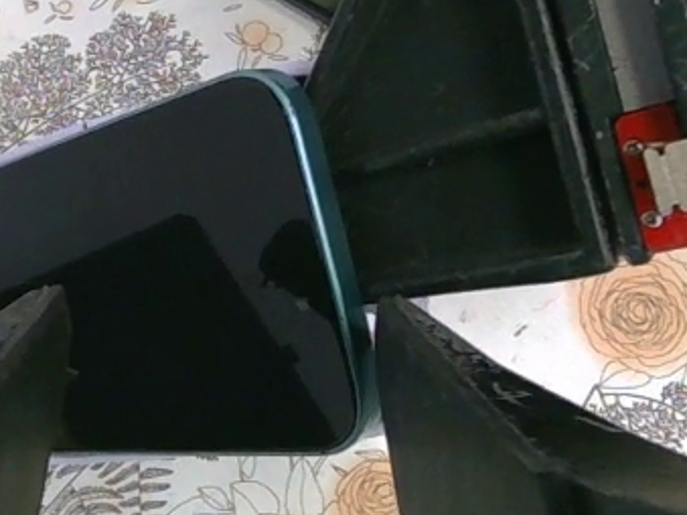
the spot at x=134, y=11 vs the spot at x=562, y=495 depth delta: 25.2 cm
the spot at x=647, y=329 depth: 30.0 cm
lens-to-spot at x=606, y=428 distance: 9.5 cm
camera-to-spot at x=428, y=479 distance: 11.3 cm
farther item, the spot at x=467, y=159 vs the spot at x=578, y=469: the spot at x=467, y=159
